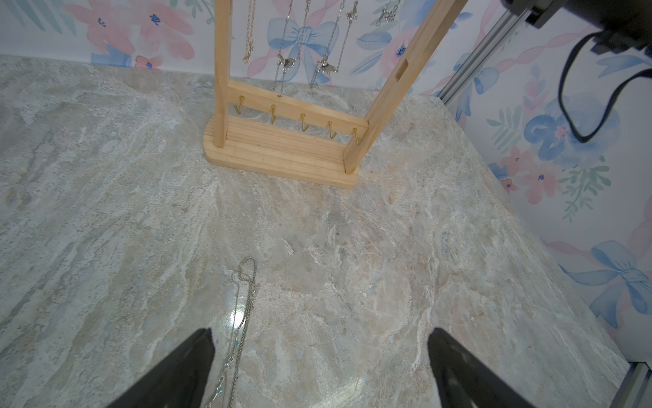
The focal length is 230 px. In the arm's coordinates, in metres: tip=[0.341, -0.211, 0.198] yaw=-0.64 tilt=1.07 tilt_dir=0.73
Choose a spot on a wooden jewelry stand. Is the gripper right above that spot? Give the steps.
Wooden jewelry stand: at (248, 145)
Spot straight below the gripper: (263, 353)
Offset right in the picture ≈ -0.059 m
Offset up in the picture ≈ 0.255 m
Picture right, in the arm's axes = (cos(yaw), sin(yaw)) = (cos(-0.64), sin(-0.64)) = (0.802, -0.597)
Picture up, in the arm's axes = (-sin(yaw), cos(yaw)) = (0.597, 0.802)
Move = offset right × picture right + offset up × picture up = -0.059 × (0.802, -0.597) + 0.255 × (0.597, 0.802) = (0.105, 0.240) m
Goal = tip + move = (0.341, -0.211) + (0.105, 0.240) = (0.446, 0.029) m
Length of the move = √(0.105² + 0.240²) = 0.262 m
Lined up (within 0.02 m)? 0.262 ≥ 0.02, so no
